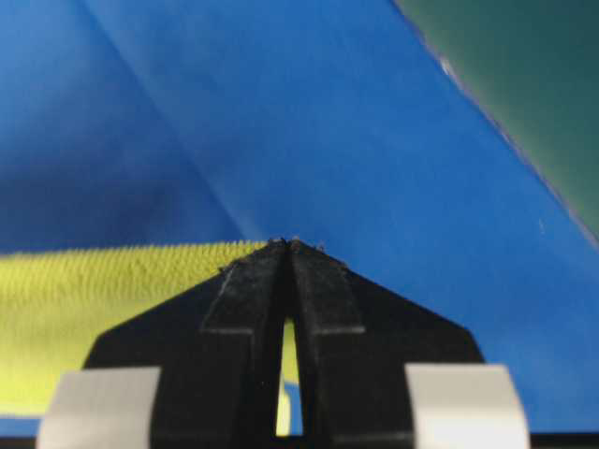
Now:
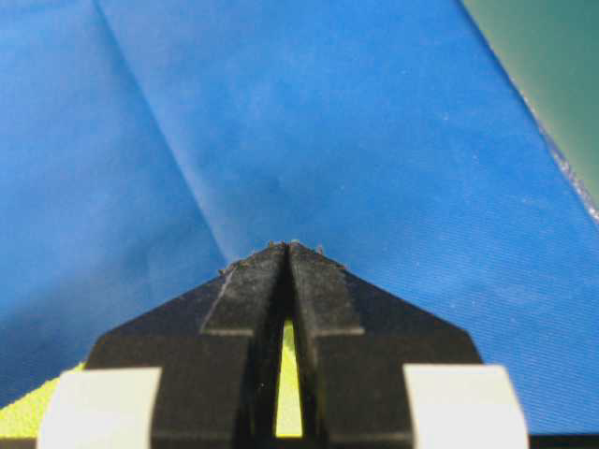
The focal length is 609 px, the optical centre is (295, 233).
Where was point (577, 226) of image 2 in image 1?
[437, 84]
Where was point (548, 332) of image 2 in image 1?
[419, 160]
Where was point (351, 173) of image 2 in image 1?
[260, 63]
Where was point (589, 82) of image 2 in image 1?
out of view
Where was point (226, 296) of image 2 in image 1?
on the gripper
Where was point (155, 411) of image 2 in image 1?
on the gripper
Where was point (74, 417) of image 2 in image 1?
on the gripper
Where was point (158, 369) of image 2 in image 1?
on the gripper
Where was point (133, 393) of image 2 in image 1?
on the gripper
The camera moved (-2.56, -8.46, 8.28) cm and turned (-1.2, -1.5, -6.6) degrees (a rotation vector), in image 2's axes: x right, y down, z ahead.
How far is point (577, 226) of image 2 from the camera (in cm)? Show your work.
In image 1: (437, 84)
Lens distortion: small
Corrected for the turn = (437, 84) rotated by (1.2, 1.5, 6.6) degrees = (472, 88)
Parallax in y = 88 - 226 = -138 px
Pixels from centre = 88 - 233 = -145 px
Depth = (focal length · move down - pixels from centre · move ahead) / parallax = (609 · (-8.46) - (-145) · 8.28) / (-138) = (-5152.14 - (-1200.6)) / (-138) = -3951.54 / (-138) = 28.6 cm
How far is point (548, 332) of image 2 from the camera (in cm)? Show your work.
In image 1: (419, 160)
Lens distortion: small
Corrected for the turn = (419, 160) rotated by (1.2, 1.5, 6.6) degrees = (444, 162)
Parallax in y = 162 - 332 = -170 px
Pixels from centre = 162 - 233 = -71 px
Depth = (focal length · move down - pixels from centre · move ahead) / parallax = (609 · (-8.46) - (-71) · 8.28) / (-170) = (-5152.14 - (-587.88)) / (-170) = -4564.26 / (-170) = 26.8 cm
